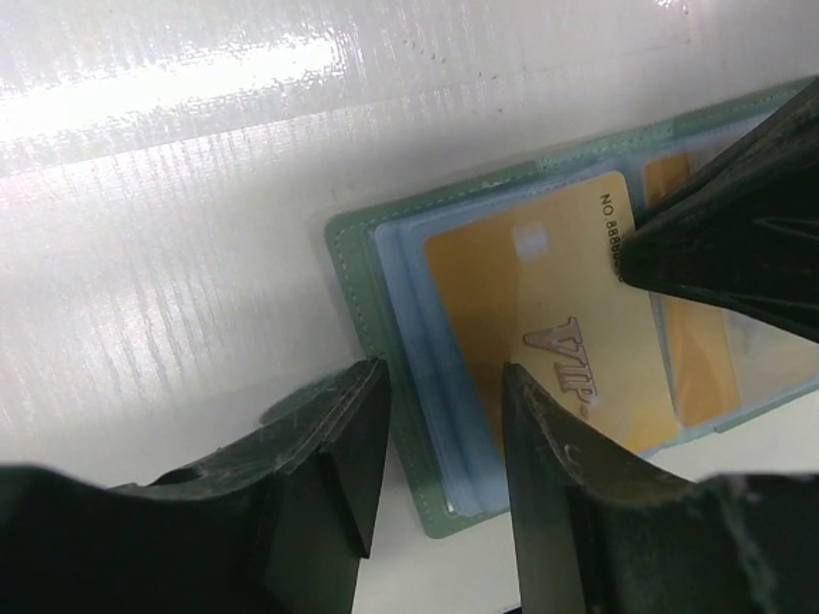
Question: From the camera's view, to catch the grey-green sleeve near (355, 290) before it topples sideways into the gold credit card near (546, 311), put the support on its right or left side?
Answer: Right

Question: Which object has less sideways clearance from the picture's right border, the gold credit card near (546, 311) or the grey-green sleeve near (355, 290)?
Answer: The gold credit card

